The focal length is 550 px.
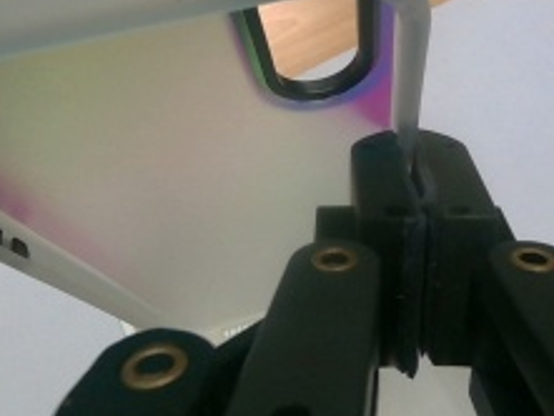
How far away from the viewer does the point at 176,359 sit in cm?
6.7

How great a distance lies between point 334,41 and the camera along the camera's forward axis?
353 millimetres

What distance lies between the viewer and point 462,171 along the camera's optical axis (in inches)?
3.87

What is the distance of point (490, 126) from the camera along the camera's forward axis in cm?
29.0

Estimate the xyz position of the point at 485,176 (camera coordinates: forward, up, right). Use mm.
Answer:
(277, 17, 110)

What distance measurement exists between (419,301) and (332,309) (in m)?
0.027

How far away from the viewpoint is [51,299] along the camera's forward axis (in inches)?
11.42

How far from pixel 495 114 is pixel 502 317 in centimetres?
25.0

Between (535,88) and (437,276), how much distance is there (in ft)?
0.839

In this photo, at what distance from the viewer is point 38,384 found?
0.888 feet

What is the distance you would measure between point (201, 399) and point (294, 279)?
22 mm

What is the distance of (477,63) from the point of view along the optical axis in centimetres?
31.0

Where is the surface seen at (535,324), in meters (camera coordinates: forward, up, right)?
(0.063, -0.014, 0.032)

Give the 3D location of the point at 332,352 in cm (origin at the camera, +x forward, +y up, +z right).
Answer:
(6.2, -1.7, 0.6)

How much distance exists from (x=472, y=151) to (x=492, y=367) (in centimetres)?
22.7

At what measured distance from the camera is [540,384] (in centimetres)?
6.0

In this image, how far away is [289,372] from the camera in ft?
0.198

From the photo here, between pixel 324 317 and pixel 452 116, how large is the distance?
255 millimetres
